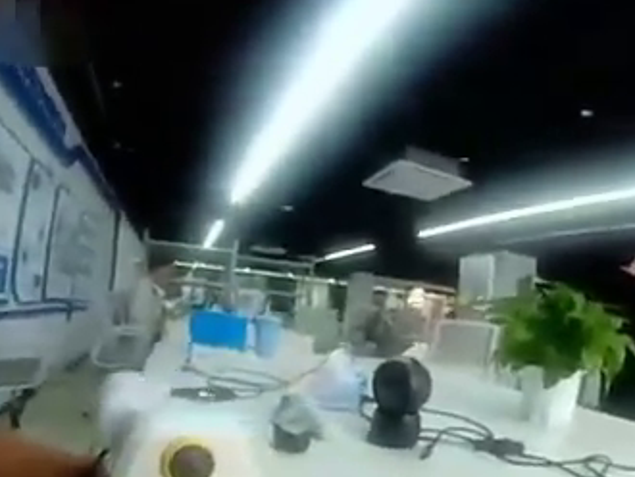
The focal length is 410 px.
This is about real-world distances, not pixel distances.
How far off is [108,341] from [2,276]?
93.1 cm

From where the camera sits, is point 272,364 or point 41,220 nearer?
point 272,364

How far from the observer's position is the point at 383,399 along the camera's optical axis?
585 millimetres

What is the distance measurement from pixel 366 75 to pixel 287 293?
10.677 feet

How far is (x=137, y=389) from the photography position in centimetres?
18.8

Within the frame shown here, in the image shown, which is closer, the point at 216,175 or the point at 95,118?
the point at 95,118

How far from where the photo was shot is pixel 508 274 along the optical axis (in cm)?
541.7

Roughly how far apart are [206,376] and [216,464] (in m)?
0.820

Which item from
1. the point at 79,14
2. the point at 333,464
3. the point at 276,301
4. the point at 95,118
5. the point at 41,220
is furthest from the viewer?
the point at 276,301

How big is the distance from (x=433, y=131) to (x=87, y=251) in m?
3.616

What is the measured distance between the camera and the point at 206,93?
124.88 inches

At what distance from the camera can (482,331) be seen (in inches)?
88.34

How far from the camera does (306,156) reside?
4.237 metres

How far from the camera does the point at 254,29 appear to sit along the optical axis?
2.398 m

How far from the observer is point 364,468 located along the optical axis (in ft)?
1.496

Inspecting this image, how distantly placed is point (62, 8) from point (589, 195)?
15.236 feet

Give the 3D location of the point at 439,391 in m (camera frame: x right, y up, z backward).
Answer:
(0.365, -0.432, -1.095)

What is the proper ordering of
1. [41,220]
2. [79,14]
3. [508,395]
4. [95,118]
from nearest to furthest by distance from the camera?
[508,395], [79,14], [41,220], [95,118]

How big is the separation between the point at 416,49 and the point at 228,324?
2148 mm

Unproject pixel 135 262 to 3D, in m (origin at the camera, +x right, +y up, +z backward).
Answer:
(-2.517, -0.263, -5.293)

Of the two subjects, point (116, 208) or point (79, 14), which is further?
point (116, 208)

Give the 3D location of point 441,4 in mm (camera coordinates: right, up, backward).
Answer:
(727, 1398, -2028)

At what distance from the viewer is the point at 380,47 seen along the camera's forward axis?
2.514m
